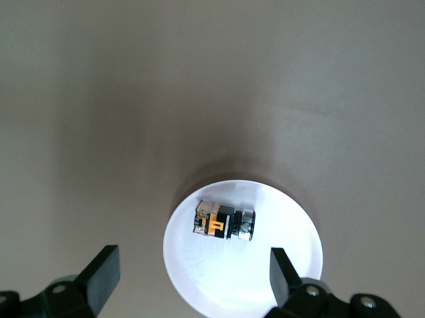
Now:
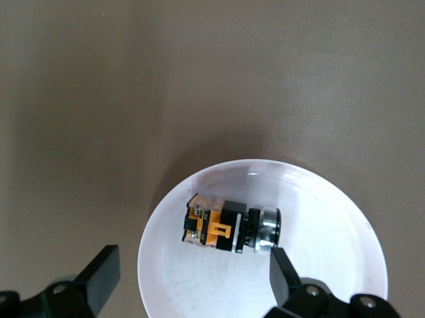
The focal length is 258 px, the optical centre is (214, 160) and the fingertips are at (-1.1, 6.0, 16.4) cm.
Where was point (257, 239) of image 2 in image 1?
[240, 230]
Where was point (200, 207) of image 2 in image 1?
[203, 211]
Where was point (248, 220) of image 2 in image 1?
[234, 219]
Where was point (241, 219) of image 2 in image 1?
[229, 218]
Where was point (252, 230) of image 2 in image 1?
[237, 225]
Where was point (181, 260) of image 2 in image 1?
[192, 244]
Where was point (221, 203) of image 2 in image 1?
[217, 207]
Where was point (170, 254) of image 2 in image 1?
[185, 240]
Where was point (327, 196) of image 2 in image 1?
[289, 205]
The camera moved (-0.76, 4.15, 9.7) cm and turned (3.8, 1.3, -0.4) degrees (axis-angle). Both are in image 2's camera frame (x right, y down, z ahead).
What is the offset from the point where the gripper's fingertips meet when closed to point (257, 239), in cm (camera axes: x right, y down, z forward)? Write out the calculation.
In image 1: (240, 230)
Lens distortion: small
With the camera's turn undone = (240, 230) rotated by (-3.8, -1.3, 0.4) degrees = (234, 249)
Parallax in x = 234 - 257 = -23 px
Pixels from centre = 234 - 214 = 20 px
Depth = (focal length * move right - pixels from centre * move ahead) / parallax = (258 * (-0.76) - 20 * 9.7) / (-23) = (-196.08 - 194) / (-23) = -390.08 / (-23) = 17.0 cm
Right of the camera = (x - centre x) * depth / focal length = (257 - 214) * 17.0 / 258 = 2.8 cm
Down from the camera = (y - centre y) * depth / focal length = (239 - 160) * 17.0 / 258 = 5.2 cm
Offset = (right, down, depth) - fingertips = (2.8, 5.2, 17.0) - (-1.1, 6.0, 16.4) = (3.9, -0.8, 0.6) cm
Between the fingers? maybe
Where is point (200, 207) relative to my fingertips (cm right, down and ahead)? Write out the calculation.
In image 1: (203, 211)
Lens distortion: small
With the camera's turn undone = (203, 211) rotated by (-3.8, -1.3, 0.4) degrees = (196, 229)
Parallax in y = 229 - 207 = 22 px
Pixels from centre = 229 - 160 = 69 px
Depth = (focal length * move down - pixels from centre * move ahead) / parallax = (258 * 4.15 - 69 * 9.7) / 22 = (1070.7 - 669.3) / 22 = 401.4 / 22 = 18.2 cm
Right of the camera = (x - centre x) * depth / focal length = (200 - 214) * 18.2 / 258 = -1.0 cm
Down from the camera = (y - centre y) * depth / focal length = (207 - 160) * 18.2 / 258 = 3.3 cm
Offset = (right, down, depth) - fingertips = (-1.0, 3.3, 18.2) - (-1.1, 6.0, 16.4) = (0.1, -2.7, 1.8) cm
Between the fingers? no
